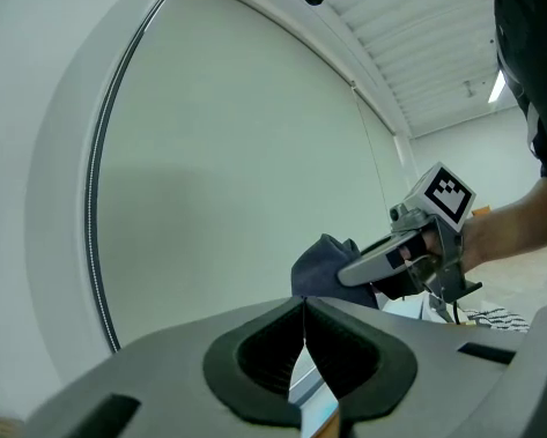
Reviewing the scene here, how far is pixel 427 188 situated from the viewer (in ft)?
0.489

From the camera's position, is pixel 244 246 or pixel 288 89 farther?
pixel 288 89

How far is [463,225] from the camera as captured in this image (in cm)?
12.5

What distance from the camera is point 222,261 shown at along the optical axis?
452mm

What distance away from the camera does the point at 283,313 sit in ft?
0.281

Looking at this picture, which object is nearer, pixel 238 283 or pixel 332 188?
pixel 238 283

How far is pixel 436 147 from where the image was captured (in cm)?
257.7

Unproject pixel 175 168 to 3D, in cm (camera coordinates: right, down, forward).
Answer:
(-25.4, -12.7, 41.7)

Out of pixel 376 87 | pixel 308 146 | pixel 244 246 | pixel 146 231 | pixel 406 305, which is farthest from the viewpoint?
pixel 376 87

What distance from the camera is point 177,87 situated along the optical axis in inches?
17.13

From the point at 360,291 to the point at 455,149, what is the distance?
4462 millimetres

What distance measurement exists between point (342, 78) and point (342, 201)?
5.171 feet

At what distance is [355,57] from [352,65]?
112 millimetres

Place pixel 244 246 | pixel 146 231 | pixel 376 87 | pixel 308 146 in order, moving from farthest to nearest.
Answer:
pixel 376 87
pixel 308 146
pixel 244 246
pixel 146 231

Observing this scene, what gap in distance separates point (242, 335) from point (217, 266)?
1.329 feet

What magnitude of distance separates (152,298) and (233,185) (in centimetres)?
35.6

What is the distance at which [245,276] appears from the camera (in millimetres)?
482

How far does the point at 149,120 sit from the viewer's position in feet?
1.257

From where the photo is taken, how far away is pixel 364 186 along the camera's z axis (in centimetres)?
111.9

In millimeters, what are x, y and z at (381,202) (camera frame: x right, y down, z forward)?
(896, -133, 1280)

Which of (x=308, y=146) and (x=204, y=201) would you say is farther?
(x=308, y=146)

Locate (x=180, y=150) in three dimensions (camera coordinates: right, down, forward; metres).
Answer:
(-0.251, -0.178, 0.430)

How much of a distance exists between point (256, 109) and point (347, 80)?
161.4 cm
